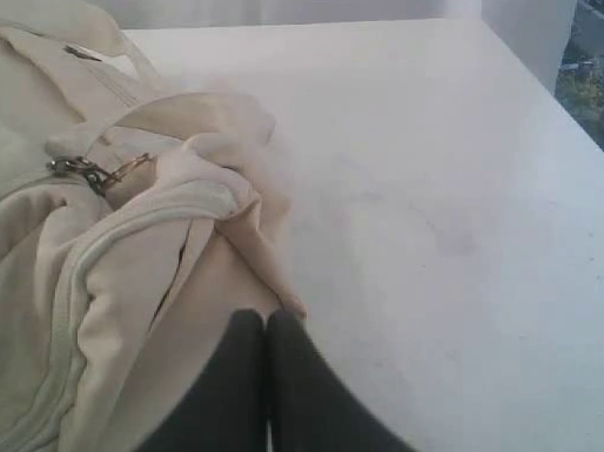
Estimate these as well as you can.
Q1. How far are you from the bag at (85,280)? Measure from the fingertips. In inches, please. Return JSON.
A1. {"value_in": 4.4}

